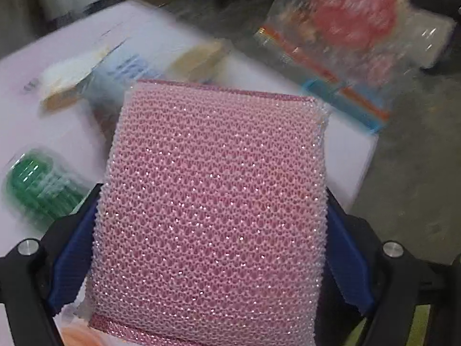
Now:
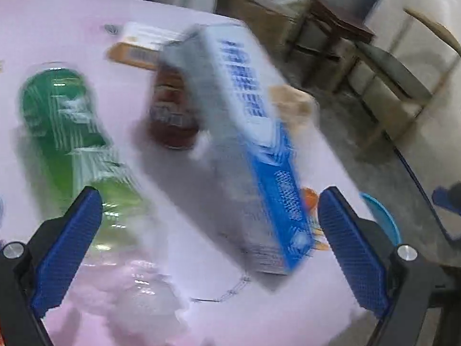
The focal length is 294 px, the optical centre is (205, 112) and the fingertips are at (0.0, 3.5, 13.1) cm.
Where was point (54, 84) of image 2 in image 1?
[29, 173]
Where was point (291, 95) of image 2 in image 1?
[201, 53]
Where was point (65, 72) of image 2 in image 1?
[28, 157]
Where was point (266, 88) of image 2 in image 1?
[176, 64]
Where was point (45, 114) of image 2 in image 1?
[37, 197]
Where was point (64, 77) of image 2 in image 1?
[31, 161]
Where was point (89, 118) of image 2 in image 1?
[67, 178]
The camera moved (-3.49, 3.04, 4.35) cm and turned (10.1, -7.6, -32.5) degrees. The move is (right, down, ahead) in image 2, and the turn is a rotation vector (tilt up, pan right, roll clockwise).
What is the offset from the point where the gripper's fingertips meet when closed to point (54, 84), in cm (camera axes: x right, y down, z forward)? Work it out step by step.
In image 1: (29, 173)
Lens distortion: too large to triangulate
Depth by eye ≈ 21.6 cm
Right of the camera ≈ -12.3 cm
Down from the camera ≈ -2.3 cm
From the fingertips = (right, down, depth) - fingertips = (-12.3, -2.3, 21.6) - (0.0, 3.5, 13.1) = (-12.3, -5.8, 8.5) cm
Between the fingers? no
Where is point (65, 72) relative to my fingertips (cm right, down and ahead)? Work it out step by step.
In image 1: (28, 157)
Lens distortion: too large to triangulate
Depth by eye ≈ 23.0 cm
Right of the camera ≈ -12.1 cm
Down from the camera ≈ -3.4 cm
From the fingertips = (right, down, depth) - fingertips = (-12.1, -3.4, 23.0) - (0.0, 3.5, 13.1) = (-12.1, -6.9, 9.9) cm
Between the fingers? no
